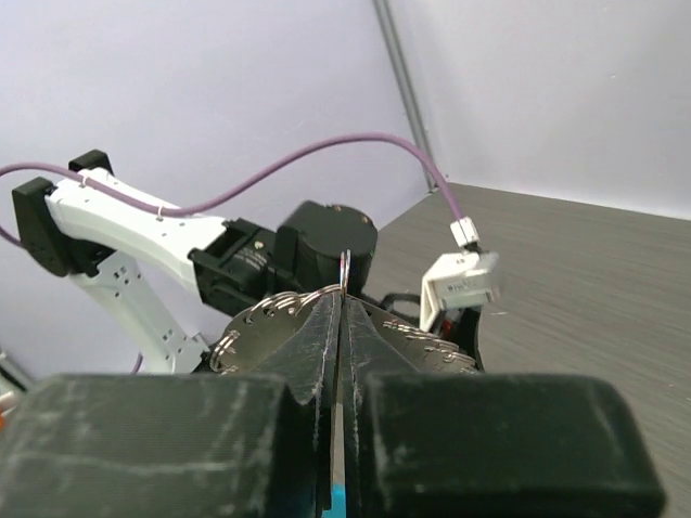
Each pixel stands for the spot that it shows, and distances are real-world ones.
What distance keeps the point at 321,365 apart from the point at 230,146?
2.783ft

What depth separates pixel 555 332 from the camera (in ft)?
1.943

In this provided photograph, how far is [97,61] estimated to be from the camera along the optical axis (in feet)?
2.319

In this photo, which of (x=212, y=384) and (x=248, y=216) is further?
(x=248, y=216)

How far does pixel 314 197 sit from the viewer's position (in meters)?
1.000

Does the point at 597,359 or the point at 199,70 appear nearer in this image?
the point at 597,359

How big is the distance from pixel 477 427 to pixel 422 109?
112.1cm

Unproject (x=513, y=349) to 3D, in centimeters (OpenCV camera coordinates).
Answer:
(23.7, 12.7, 59.4)

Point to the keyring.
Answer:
(255, 321)

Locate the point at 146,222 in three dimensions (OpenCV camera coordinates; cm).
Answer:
(-17.7, -3.2, 37.7)

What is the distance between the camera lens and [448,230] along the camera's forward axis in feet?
3.010

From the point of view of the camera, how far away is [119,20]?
2.320 ft

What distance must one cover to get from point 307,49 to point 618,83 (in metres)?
0.587

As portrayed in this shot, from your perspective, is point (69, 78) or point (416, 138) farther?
point (416, 138)

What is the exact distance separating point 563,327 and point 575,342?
3.2 cm

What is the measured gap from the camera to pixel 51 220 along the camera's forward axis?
1.342 feet

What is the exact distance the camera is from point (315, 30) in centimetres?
89.0

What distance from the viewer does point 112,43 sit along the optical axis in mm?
711
